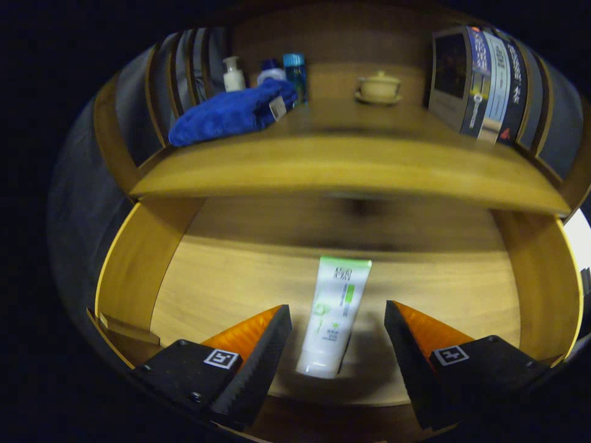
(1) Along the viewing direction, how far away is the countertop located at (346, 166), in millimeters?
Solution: 161 mm
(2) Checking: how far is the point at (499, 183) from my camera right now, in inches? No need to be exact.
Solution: 4 in
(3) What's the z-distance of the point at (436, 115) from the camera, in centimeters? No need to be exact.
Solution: 24 cm
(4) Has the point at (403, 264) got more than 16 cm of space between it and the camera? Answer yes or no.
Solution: yes
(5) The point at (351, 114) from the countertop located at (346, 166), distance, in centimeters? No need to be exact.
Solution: 16 cm
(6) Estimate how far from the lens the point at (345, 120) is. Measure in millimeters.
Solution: 239 mm
